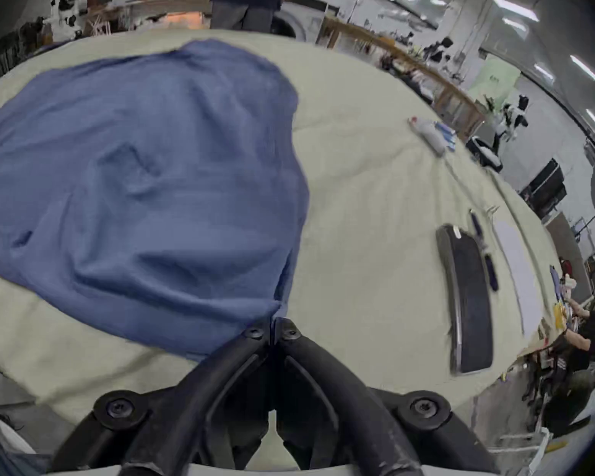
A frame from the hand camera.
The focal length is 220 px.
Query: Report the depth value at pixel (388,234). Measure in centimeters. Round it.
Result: About 18cm.
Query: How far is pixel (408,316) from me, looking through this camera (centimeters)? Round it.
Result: Pixel (408,316) sits about 15cm away.
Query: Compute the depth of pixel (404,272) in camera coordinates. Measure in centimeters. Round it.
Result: Estimated at 17cm.
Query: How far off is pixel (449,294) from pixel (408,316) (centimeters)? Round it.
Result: I'd say 7cm.
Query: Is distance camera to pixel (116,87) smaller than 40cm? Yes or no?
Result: Yes.
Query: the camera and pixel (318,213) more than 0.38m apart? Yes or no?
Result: No.
